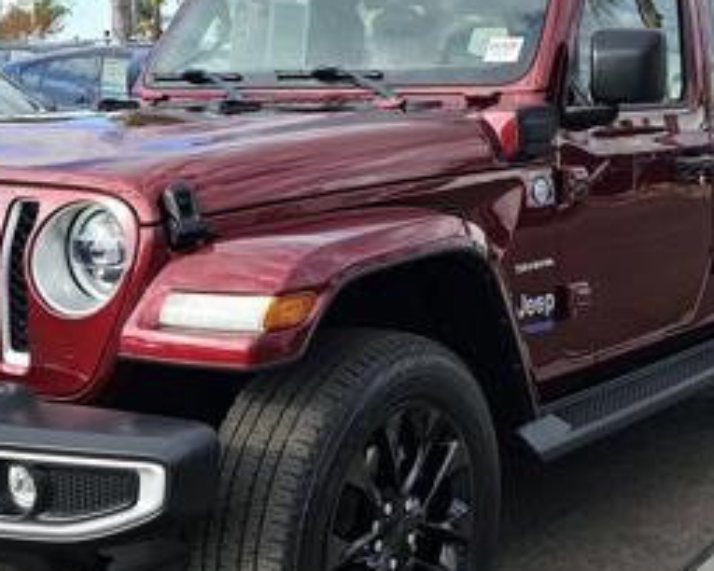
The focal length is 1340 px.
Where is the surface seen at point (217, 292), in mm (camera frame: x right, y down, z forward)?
(-272, 13, 2597)

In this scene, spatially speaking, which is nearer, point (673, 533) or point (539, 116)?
point (539, 116)

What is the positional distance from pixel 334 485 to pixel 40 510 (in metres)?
0.58

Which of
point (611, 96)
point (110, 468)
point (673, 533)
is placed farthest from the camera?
point (673, 533)

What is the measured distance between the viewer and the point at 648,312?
4.20 metres

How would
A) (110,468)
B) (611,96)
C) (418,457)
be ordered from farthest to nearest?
(611,96), (418,457), (110,468)

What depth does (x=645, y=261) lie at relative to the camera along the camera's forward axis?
411cm

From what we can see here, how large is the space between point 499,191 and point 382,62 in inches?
28.3

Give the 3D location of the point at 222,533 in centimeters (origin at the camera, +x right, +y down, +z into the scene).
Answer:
(-26, 48, 265)

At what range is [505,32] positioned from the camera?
3.78 meters

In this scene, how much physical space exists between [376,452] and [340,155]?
2.20 ft

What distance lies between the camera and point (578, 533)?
420 cm

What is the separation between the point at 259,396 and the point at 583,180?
1.40 m

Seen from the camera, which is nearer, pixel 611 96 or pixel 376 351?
pixel 376 351

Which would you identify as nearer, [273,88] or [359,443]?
[359,443]

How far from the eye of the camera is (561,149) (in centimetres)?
365

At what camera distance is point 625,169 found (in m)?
3.95

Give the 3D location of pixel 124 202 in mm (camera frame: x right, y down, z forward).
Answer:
(-467, -166, 2669)

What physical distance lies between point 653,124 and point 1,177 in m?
2.14

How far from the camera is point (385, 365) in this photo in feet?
9.20

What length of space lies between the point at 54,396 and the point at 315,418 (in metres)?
0.55

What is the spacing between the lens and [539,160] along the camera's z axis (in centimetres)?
356

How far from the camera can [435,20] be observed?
12.8 feet
